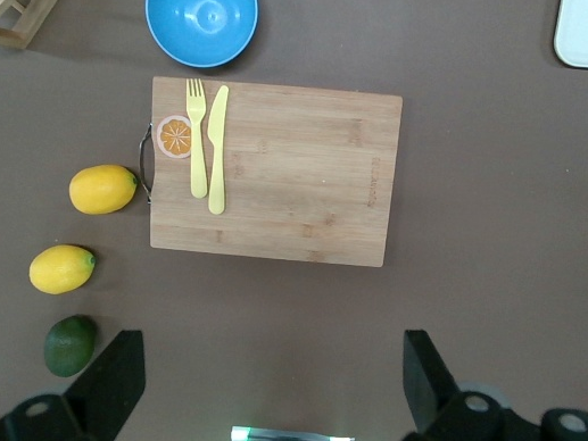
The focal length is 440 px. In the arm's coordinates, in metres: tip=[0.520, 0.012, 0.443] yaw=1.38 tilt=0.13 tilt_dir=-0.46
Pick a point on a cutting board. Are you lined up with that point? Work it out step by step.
Cutting board: pixel (311, 154)
Where the gripper would land: (306, 149)
Error right in the picture ≈ 0.005 m
Error up in the picture ≈ -0.006 m
Picture right, in the arm's axes = (cos(yaw), sin(yaw)) = (cos(1.38), sin(1.38)) = (0.190, 0.982)
Picture up, in the arm's axes = (-sin(yaw), cos(yaw)) = (-0.982, 0.190)
Move = error right × picture right + error up × picture up = 0.005 × (0.190, 0.982) + (-0.006) × (-0.982, 0.190) = (0.007, 0.004) m
Target = tip + move = (0.520, 0.012) + (0.007, 0.004) = (0.527, 0.016) m
Length of the move = √(0.007² + 0.004²) = 0.008 m
Lined up (within 0.02 m)? 0.008 < 0.02, so yes
